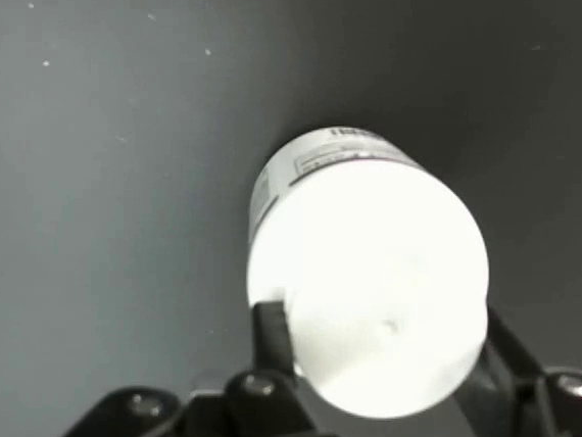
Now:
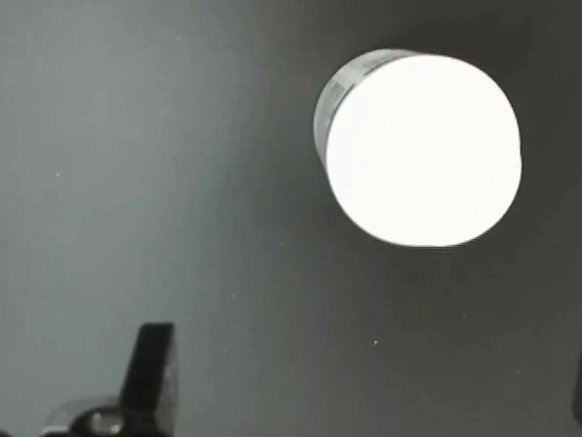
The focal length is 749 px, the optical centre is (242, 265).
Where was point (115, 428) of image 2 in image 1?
on the gripper
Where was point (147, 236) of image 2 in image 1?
[105, 355]
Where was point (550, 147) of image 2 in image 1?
[555, 233]
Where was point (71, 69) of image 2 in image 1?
[2, 181]
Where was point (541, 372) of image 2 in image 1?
out of view
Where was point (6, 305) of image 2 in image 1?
out of view
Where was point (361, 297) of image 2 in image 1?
hidden
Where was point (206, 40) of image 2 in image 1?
[155, 139]
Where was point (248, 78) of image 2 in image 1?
[207, 178]
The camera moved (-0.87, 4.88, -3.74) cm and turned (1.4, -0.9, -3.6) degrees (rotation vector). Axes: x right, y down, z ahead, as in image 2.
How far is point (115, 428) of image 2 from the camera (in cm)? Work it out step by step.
Match in image 1: it moves with the camera, so can't triangulate
Estimated depth ≈ 11.4 cm
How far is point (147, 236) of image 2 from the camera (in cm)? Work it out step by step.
Match in image 1: (105, 355)
Lens distortion: small
Without the rotation = (105, 355) rotated by (-1.4, 0.9, 3.6) degrees = (111, 365)
Parallax in y = 365 - 236 = 129 px
Pixels from centre = 365 - 265 = 100 px
Depth = (focal length * move down - pixels from centre * move ahead) / parallax = (749 * 4.88 - 100 * (-3.74)) / 129 = (3655.12 - (-374)) / 129 = 4029.12 / 129 = 31.2 cm
